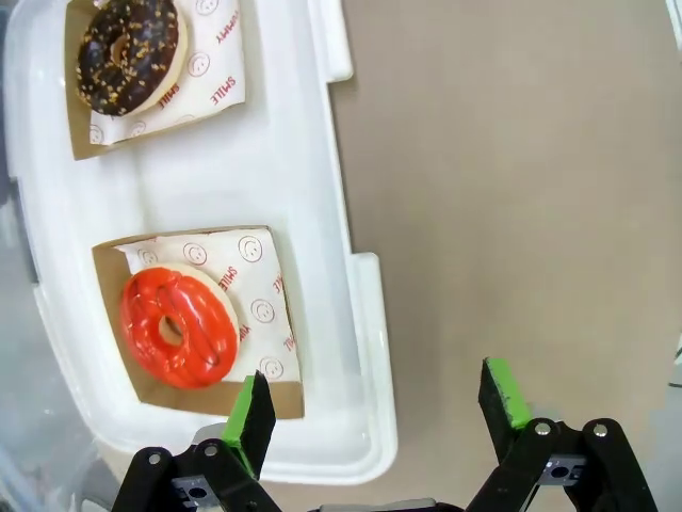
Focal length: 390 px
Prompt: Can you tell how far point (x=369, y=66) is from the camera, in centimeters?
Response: 21.2 centimeters

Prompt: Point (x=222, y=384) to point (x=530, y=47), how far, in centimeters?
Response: 31.2 centimeters

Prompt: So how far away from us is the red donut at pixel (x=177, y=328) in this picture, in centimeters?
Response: 24.9 centimeters

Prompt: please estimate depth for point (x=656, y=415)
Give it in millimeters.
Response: 241 millimeters

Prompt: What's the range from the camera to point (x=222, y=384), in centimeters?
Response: 26.7 centimeters

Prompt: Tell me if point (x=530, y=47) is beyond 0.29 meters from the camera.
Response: No

